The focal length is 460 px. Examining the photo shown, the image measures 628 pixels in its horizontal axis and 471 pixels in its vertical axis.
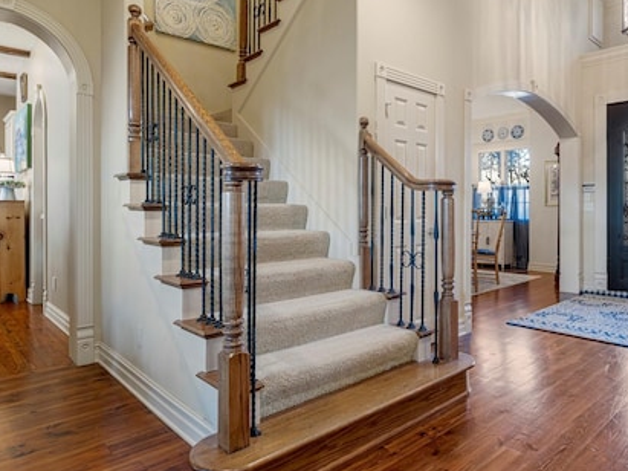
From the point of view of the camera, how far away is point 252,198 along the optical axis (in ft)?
6.83

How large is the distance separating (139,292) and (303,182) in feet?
4.73

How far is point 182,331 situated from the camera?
2380 millimetres

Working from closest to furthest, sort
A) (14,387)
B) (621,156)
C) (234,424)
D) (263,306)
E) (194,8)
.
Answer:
(234,424) < (263,306) < (14,387) < (194,8) < (621,156)

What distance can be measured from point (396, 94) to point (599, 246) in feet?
13.9

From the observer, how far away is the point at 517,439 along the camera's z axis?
223 centimetres

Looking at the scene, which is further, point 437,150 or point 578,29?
point 578,29

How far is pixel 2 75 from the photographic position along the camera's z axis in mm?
7388

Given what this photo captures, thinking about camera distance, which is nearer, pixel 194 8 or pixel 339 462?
pixel 339 462

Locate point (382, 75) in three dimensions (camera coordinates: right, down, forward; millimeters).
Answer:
(505, -1154, 3249)

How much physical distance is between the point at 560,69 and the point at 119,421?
584cm

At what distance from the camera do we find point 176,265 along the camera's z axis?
8.64ft

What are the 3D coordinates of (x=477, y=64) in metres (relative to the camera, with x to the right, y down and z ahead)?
(1.59, -1.65, 4.25)

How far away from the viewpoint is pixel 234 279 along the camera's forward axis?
193cm

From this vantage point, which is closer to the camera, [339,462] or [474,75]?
[339,462]

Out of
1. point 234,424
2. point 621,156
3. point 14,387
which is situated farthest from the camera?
point 621,156

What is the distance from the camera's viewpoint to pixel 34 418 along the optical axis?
8.97 feet

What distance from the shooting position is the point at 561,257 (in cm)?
608

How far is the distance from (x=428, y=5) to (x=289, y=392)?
3109mm

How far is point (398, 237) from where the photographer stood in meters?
3.48

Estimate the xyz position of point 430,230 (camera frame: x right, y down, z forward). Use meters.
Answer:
(0.96, -0.05, 3.68)

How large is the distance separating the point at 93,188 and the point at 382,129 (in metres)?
2.14

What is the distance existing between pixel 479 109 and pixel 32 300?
7.93 m
